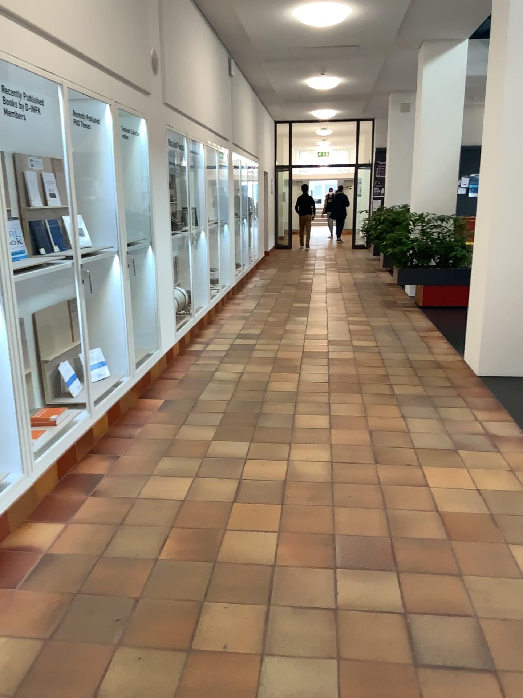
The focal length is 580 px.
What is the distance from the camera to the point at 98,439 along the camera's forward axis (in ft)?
12.1

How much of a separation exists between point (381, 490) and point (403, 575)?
703mm

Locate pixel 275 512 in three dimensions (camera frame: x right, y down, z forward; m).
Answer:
(0.07, 0.84, 2.84)

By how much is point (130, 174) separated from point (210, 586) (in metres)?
3.40

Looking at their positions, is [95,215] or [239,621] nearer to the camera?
[239,621]

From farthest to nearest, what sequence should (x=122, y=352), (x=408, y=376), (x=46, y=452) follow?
1. (x=408, y=376)
2. (x=122, y=352)
3. (x=46, y=452)

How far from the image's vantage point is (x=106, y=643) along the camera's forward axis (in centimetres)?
201

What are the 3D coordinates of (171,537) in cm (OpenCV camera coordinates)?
(-40, 89, 264)

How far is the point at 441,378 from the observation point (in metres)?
4.80

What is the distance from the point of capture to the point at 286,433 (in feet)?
12.5

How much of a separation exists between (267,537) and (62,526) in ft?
3.17

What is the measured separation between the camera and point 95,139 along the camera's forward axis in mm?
4008

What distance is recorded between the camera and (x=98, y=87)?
3.61 metres

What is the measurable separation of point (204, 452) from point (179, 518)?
2.49 feet

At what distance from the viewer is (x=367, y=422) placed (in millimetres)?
3945

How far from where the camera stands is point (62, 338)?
3.80 meters

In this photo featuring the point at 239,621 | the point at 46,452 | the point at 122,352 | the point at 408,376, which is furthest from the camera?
the point at 408,376

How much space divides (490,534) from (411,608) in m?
0.67

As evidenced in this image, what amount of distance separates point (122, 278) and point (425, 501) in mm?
2767

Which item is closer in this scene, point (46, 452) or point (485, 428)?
point (46, 452)

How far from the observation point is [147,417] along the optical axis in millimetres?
4094

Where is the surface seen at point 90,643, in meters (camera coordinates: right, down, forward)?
(-0.59, 1.05, 2.01)

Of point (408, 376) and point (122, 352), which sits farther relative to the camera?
point (408, 376)
